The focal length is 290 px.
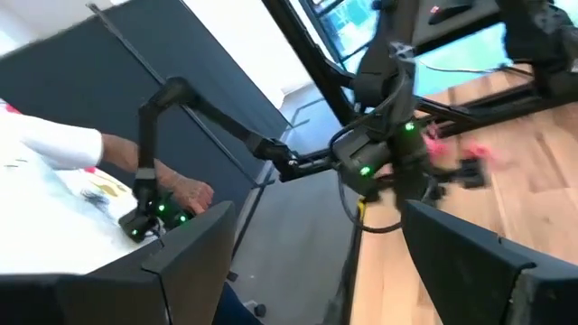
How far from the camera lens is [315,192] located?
231.0 centimetres

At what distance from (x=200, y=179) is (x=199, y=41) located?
126.1 centimetres

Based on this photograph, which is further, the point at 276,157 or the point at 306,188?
the point at 306,188

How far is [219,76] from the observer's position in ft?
8.94

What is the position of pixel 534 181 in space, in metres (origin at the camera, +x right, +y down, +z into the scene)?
(0.368, 0.029, 0.447)

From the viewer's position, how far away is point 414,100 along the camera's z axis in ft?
1.20

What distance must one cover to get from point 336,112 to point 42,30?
2.83m

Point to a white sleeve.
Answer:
(55, 143)

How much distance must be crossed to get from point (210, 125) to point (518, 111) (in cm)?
226.4

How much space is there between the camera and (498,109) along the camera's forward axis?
0.57 metres

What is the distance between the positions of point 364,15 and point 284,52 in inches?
36.38

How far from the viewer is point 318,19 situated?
2.99m

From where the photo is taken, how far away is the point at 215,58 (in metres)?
2.74

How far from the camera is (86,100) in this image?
1766mm

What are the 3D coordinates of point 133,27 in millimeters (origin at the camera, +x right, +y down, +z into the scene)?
(-1175, -988, 2118)

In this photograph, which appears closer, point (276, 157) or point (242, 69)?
point (276, 157)

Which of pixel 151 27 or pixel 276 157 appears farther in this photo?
pixel 151 27

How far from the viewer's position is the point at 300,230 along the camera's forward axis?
2090mm
